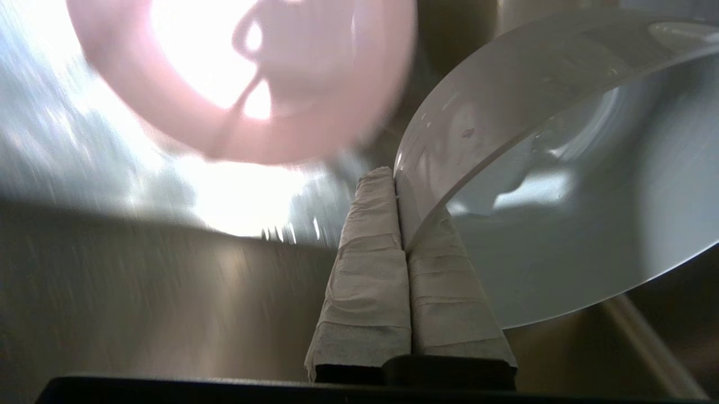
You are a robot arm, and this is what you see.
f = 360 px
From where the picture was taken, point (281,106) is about nineteen centimetres away.
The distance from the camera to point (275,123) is nineteen centimetres.
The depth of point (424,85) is nineteen centimetres.
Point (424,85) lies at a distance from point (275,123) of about eight centimetres.
